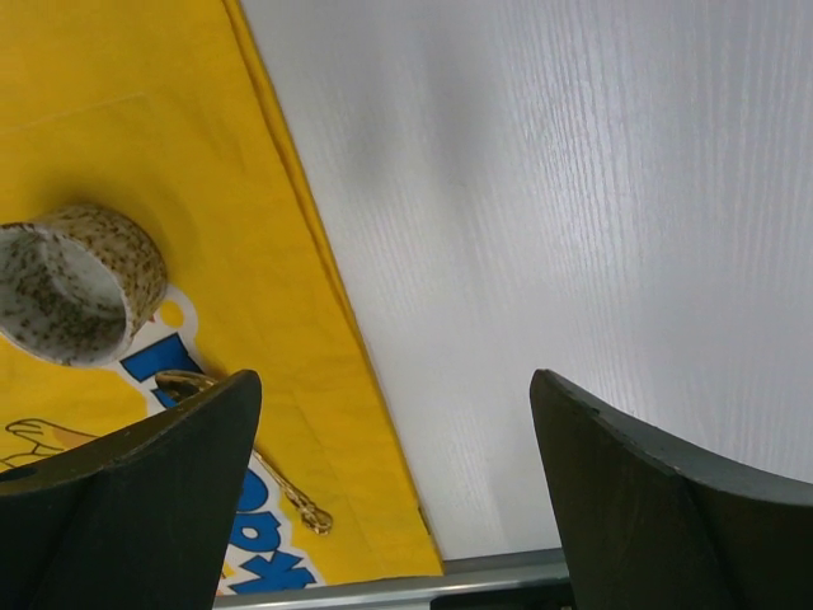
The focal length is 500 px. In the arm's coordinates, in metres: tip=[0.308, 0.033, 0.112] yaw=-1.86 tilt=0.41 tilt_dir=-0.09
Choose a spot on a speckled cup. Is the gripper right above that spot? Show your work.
Speckled cup: pixel (83, 273)
Spot straight below the gripper: (413, 257)
Gap right in the picture: about -0.165 m
Gap up in the picture: about -0.014 m
Picture right, in the arm's axes = (cos(yaw), sin(yaw)) = (cos(-1.86), sin(-1.86)) = (-0.285, -0.958)
Picture up, in the arm's axes = (-sin(yaw), cos(yaw)) = (0.958, -0.285)
Move = gap right * picture right + gap up * picture up = -0.165 * (-0.285, -0.958) + (-0.014) * (0.958, -0.285) = (0.034, 0.162) m
Target = tip + move = (0.308, 0.033) + (0.034, 0.162) = (0.342, 0.195) m
Length of the move = sqrt(0.034^2 + 0.162^2) = 0.166 m
Lined up (within 0.02 m)? 0.166 >= 0.02, so no
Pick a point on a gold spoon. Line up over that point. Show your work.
Gold spoon: pixel (179, 384)
Spot straight below the gripper: (413, 257)
Gap right in the picture: about -0.122 m
Gap up in the picture: about -0.071 m
Picture right, in the arm's axes = (cos(yaw), sin(yaw)) = (cos(-1.86), sin(-1.86)) = (-0.285, -0.958)
Picture up, in the arm's axes = (-sin(yaw), cos(yaw)) = (0.958, -0.285)
Move = gap right * picture right + gap up * picture up = -0.122 * (-0.285, -0.958) + (-0.071) * (0.958, -0.285) = (-0.033, 0.137) m
Target = tip + move = (0.308, 0.033) + (-0.033, 0.137) = (0.275, 0.170) m
Length of the move = sqrt((-0.033)^2 + 0.137^2) = 0.141 m
Lined up already (within 0.02 m)? 0.141 >= 0.02, so no
